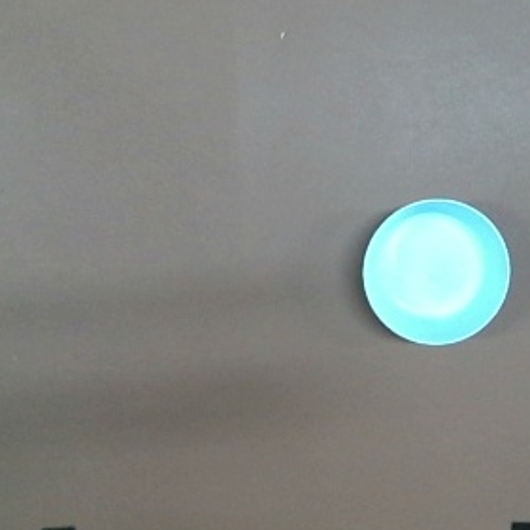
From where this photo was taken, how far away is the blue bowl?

about 637 millimeters

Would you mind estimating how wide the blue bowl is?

about 122 millimeters

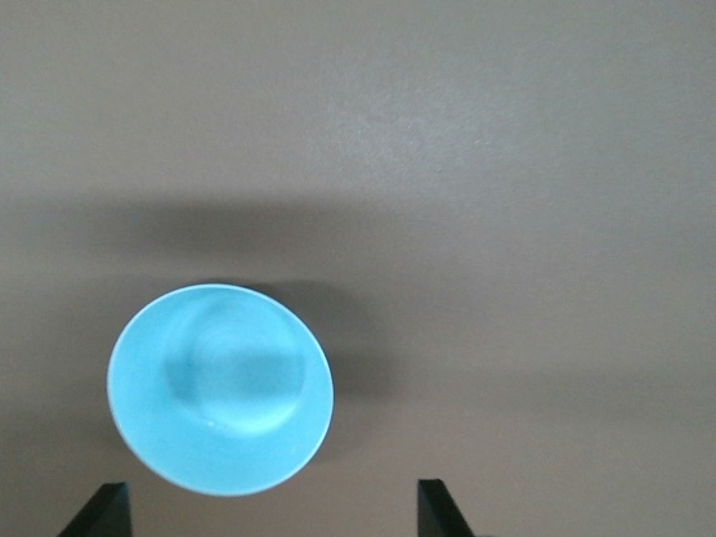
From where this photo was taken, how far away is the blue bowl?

about 317 millimeters

